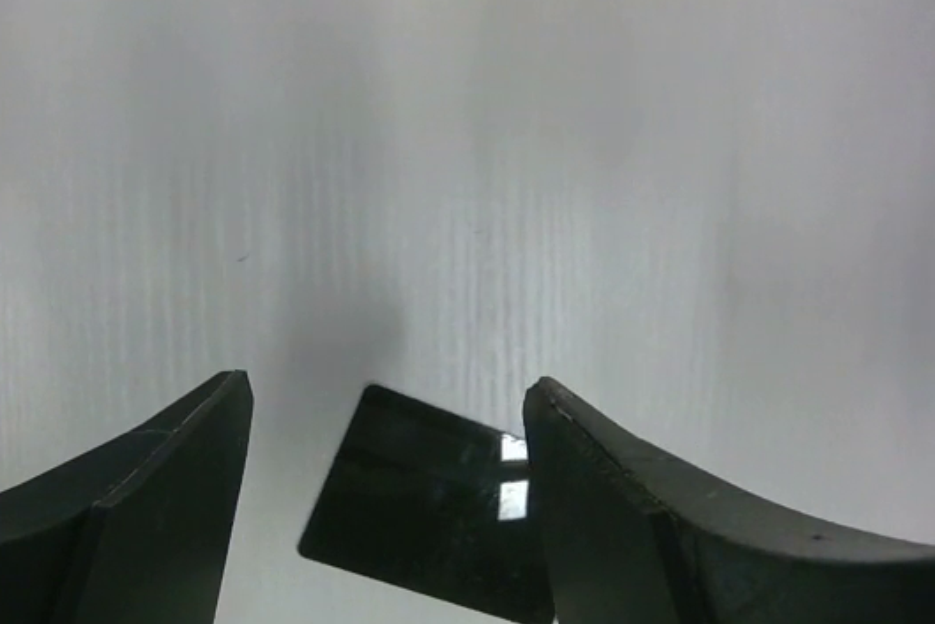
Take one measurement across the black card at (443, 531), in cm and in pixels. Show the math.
Actual size ≈ 5.3 cm
Edge pixels: (423, 592), (479, 425)
Size in pixels = √((479 - 423)² + (592 - 425)²) = 176 px
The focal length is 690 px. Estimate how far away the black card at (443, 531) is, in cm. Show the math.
Distance = focal length · actual size / size in pixels = 690 · 5.3 / 176 = 20.8 cm
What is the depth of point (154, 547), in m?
0.092
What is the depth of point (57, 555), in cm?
6.6
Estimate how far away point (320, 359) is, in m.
0.189
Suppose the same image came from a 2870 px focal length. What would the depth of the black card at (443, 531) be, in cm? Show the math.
Distance = focal length · actual size / size in pixels = 2870 · 5.3 / 176 = 86.4 cm
